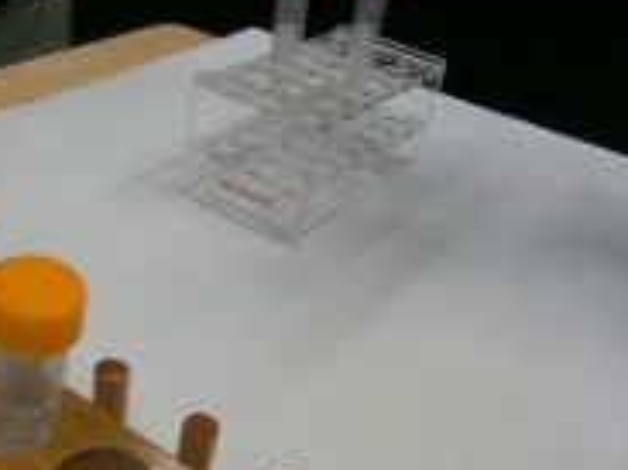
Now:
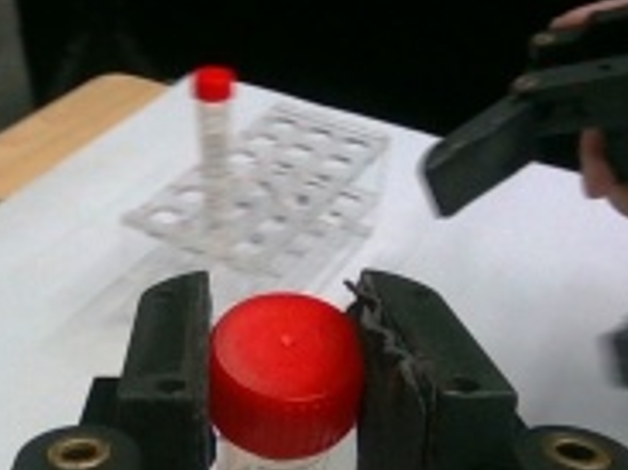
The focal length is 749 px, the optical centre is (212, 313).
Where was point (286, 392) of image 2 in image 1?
moved
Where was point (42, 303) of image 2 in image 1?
[97, 167]
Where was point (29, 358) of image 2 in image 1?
[81, 204]
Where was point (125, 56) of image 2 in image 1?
hidden
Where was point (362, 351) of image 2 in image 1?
on the gripper
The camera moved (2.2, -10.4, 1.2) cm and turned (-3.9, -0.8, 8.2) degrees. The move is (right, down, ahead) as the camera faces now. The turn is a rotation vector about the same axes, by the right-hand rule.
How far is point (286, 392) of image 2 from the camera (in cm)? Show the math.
In image 1: it moved, so can't triangulate
Depth ~ 8.6 cm
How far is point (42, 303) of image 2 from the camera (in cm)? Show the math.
In image 1: (97, 167)
Lens distortion: small
Without the rotation = (97, 167) rotated by (3.9, 0.8, -8.2) degrees = (82, 131)
Parallax in y = 131 - 303 = -172 px
Pixels from centre = 131 - 313 = -182 px
Depth = (focal length * move down - pixels from centre * move ahead) / parallax = (749 * (-10.4) - (-182) * 1.2) / (-172) = (-7789.6 - (-218.4)) / (-172) = -7571.2 / (-172) = 44.0 cm
